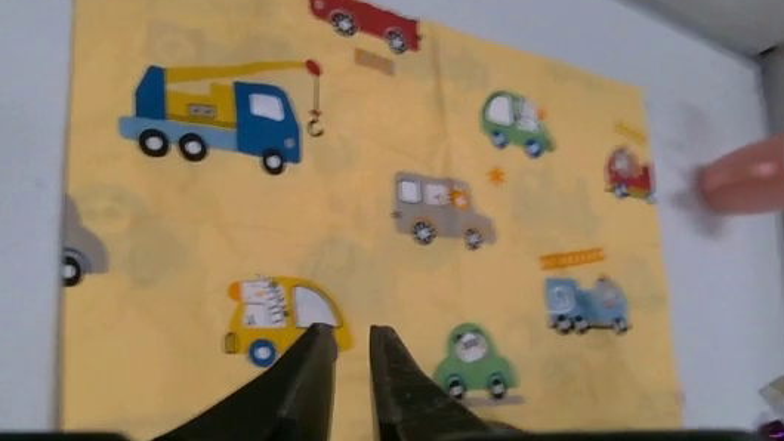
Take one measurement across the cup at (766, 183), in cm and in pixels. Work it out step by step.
Physical size ≈ 7.7 cm
Opposite edges: (754, 143), (775, 210)
Size in the image = √((775 − 754)² + (210 − 143)²) = 70 px
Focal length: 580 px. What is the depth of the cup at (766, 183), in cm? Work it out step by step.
Depth = focal length × physical size / size in the image = 580 × 7.7 / 70 = 63.8 cm
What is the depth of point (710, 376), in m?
0.629
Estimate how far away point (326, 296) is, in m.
0.396
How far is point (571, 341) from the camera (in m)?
0.517
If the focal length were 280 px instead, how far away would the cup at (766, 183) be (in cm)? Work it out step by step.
Depth = focal length × physical size / size in the image = 280 × 7.7 / 70 = 30.8 cm
